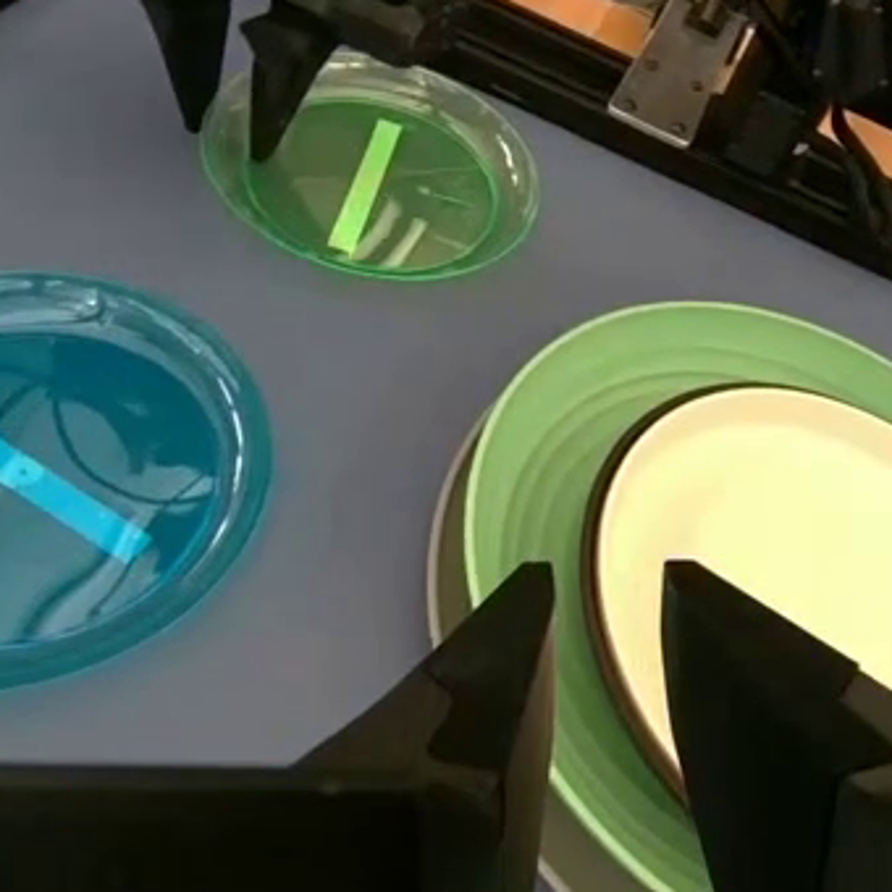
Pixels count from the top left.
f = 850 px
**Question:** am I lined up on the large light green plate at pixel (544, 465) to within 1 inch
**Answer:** nope

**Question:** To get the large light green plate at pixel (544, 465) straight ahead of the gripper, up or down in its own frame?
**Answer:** down

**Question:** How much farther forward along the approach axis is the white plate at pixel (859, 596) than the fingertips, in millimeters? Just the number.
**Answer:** 180

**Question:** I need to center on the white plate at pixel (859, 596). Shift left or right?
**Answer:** right

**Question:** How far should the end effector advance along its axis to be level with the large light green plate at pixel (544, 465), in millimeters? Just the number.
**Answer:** 183

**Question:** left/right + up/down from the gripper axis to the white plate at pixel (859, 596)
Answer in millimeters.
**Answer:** 113 to the right; 104 down

